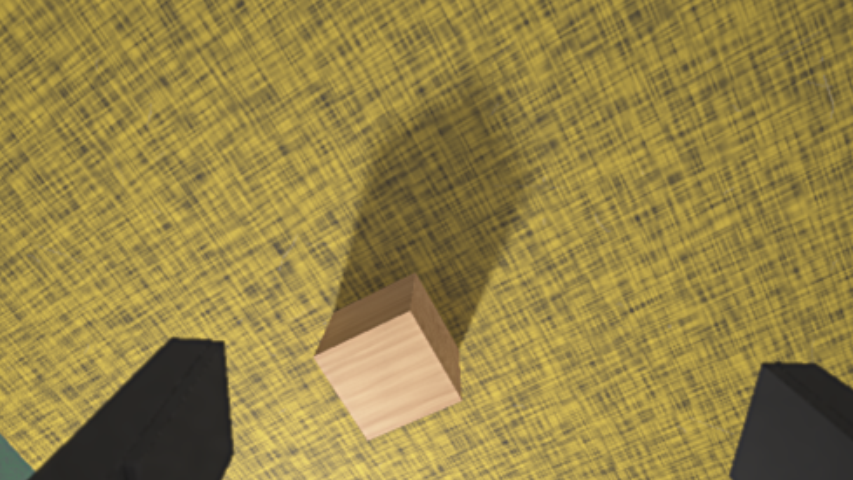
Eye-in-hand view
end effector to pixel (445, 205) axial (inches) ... 6.3
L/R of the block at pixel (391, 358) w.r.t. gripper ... left
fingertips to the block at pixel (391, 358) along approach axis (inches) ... 4.6
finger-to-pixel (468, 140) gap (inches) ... 6.4
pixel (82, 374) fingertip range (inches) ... 10.5
